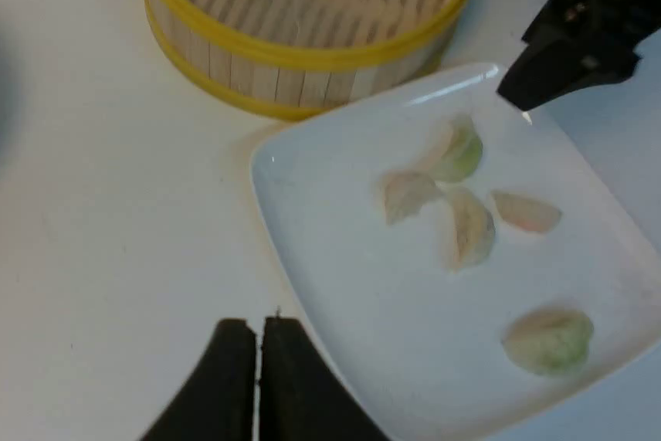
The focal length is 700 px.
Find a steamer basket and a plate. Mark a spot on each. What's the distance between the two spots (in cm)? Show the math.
Steamer basket: at (296, 49), depth ≈ 46.6 cm
Plate: at (409, 321), depth ≈ 45.0 cm
Offset across the image ≈ 19.3 cm
Depth offset = 46.6 − 45.0 = 1.6 cm
Total distance = √(offset across the image² + depth offset²) = √(19.3² + 1.6²) = 19.4 cm
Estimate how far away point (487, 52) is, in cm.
57.2
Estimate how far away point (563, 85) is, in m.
0.379
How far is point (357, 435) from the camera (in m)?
0.080
